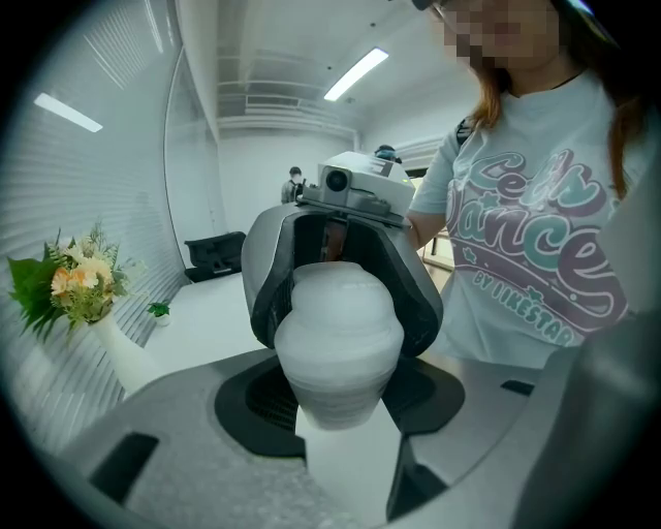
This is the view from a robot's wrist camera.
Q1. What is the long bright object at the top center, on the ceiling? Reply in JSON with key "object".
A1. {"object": "ceiling light"}

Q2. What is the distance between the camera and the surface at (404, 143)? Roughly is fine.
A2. 2.1m.

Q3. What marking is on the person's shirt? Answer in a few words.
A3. Large, colorful lettering

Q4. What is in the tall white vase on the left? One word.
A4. Flowers

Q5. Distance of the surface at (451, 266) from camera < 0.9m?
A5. No.

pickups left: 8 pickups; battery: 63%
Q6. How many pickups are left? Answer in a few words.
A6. 8 pickups

